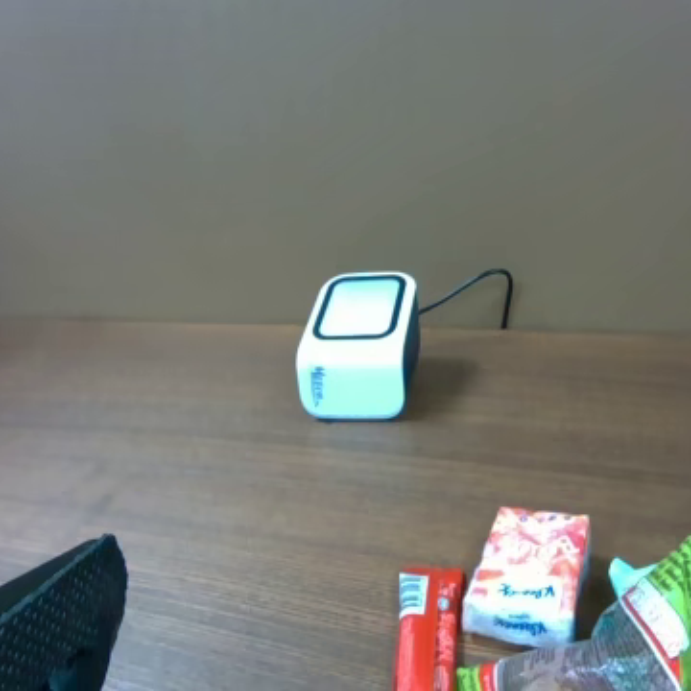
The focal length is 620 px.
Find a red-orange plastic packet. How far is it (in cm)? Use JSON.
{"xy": [432, 586], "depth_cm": 32.7}
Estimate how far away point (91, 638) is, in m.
0.086
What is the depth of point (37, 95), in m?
0.678
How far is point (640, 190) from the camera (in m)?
0.548
